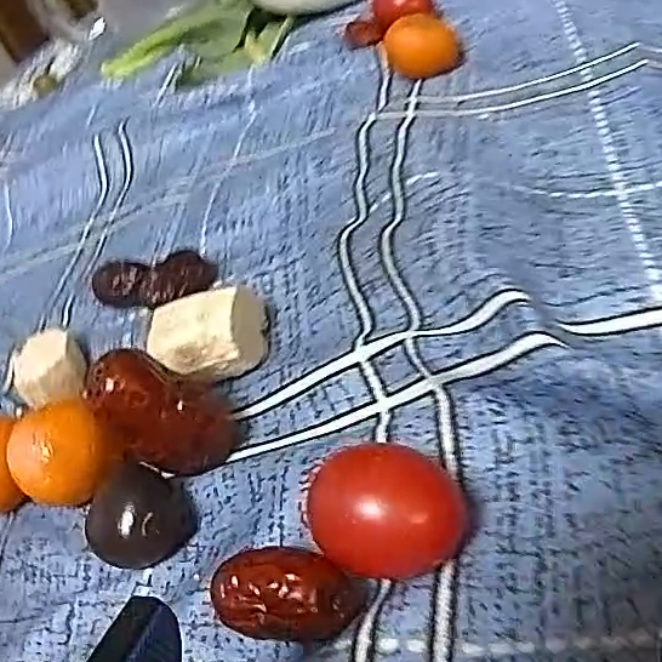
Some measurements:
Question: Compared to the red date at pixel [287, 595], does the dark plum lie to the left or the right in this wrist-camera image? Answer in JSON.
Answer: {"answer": "left"}

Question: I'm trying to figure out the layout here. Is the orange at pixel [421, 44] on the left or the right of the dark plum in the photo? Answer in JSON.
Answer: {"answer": "right"}

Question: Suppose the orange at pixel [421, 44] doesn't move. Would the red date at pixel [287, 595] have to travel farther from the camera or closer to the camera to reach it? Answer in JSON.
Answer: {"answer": "farther"}

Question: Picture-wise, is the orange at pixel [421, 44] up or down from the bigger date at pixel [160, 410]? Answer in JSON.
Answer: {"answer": "up"}

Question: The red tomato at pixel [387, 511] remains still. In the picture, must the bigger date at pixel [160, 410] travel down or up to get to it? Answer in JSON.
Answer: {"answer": "down"}

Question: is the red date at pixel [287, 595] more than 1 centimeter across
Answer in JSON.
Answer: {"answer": true}

